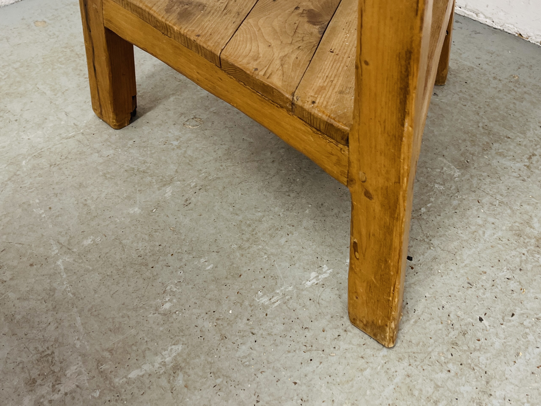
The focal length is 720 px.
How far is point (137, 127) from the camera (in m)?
1.23
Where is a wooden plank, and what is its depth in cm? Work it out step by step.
Location: (229, 89)
Endpoints: (104, 7), (347, 167)
Size in the image = sqrt((347 - 104)^2 + (167 - 7)^2) = 291 px
True size ≈ 36.0 cm
Distance from the camera = focal length * true size / size in the image = 720 * 36.0 / 291 = 89.1 cm
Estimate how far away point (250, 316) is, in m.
0.92
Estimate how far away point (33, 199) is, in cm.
107.9
